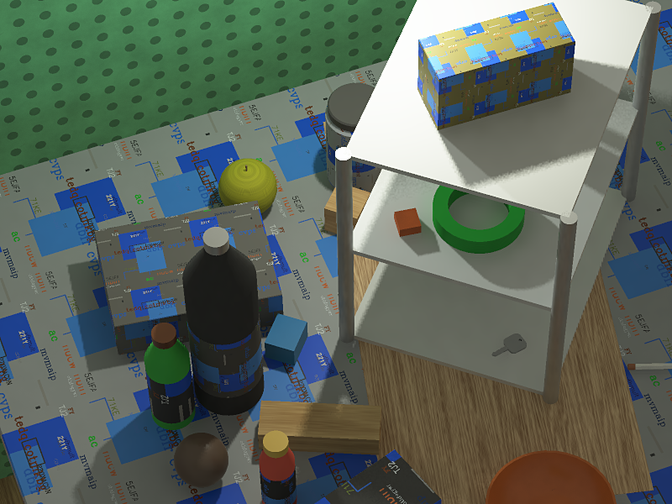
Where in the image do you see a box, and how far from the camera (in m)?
(160, 263), 3.062 m

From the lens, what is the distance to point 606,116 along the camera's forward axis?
110.18 inches

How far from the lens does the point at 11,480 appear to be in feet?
12.933

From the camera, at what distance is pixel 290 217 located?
318.4cm

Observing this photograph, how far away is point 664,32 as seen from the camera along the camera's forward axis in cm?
337.1

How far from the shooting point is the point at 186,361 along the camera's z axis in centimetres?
289.8

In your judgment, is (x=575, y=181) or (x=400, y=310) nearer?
(x=575, y=181)

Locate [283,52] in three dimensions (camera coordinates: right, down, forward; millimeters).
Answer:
(-74, -282, 3383)

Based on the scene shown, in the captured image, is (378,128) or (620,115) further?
(620,115)

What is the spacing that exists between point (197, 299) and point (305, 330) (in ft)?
0.869

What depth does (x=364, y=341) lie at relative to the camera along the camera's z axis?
3059 millimetres

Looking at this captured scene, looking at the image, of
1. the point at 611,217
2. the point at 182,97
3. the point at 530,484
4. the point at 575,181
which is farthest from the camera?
the point at 182,97

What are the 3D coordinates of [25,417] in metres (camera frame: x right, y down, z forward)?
(-0.388, 0.208, 2.999)

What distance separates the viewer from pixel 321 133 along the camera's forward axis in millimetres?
3270

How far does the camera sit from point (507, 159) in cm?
276.2

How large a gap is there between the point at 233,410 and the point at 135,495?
6.50 inches

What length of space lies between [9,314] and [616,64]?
851 millimetres

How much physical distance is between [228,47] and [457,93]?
65.9 centimetres
